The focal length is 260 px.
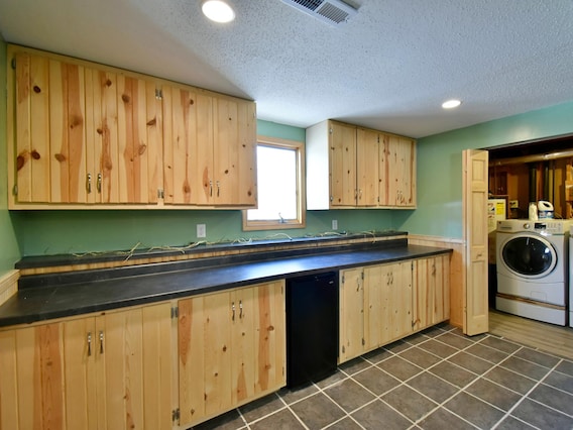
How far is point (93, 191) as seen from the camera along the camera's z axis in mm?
1773

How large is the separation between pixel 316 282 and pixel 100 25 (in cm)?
205

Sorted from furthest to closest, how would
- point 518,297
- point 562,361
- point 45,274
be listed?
point 518,297 → point 562,361 → point 45,274

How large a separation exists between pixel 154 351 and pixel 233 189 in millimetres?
1262

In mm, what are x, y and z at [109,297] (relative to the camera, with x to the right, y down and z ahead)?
(-971, 453, 1509)

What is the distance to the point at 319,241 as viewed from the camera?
284 cm

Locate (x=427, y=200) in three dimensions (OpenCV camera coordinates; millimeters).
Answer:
(1893, -196, 3450)

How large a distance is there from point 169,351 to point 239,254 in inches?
37.7

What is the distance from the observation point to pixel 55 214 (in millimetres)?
1949

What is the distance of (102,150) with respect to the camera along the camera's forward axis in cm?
180

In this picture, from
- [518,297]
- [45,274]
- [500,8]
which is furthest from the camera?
[518,297]

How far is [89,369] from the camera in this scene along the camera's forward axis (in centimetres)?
140

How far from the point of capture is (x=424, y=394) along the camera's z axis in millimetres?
1940

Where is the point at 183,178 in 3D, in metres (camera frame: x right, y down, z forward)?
(-0.78, -0.28, 2.05)

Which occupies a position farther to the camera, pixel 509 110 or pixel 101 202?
pixel 509 110

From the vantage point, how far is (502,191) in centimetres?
467

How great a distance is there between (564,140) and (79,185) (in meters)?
5.72

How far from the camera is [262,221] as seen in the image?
2.83 meters

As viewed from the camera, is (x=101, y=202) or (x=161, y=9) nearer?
(x=161, y=9)

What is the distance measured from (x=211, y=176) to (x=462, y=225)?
2.78 meters

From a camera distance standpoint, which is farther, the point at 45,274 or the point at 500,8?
the point at 45,274

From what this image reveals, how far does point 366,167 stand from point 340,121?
2.02 feet

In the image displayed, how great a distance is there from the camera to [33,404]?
4.28ft
